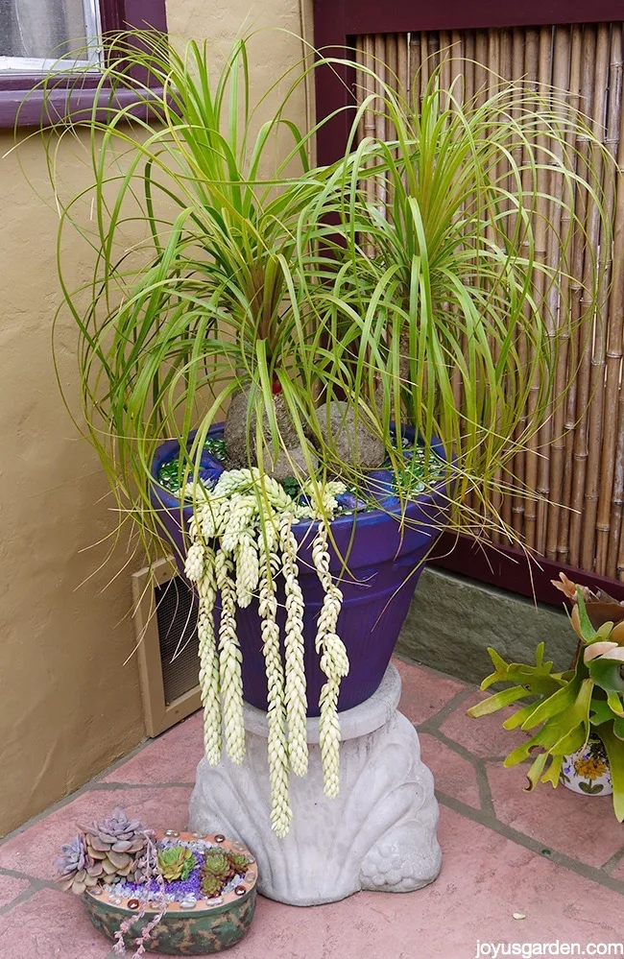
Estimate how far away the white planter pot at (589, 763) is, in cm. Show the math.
Edges: (591, 737), (591, 797)
Actual span ≈ 12.9 cm
Span in pixels = 797 - 737 = 60 px
Focal length ≈ 990 px
Distance from the camera = focal length * actual span / span in pixels = 990 * 12.9 / 60 = 212.8 cm
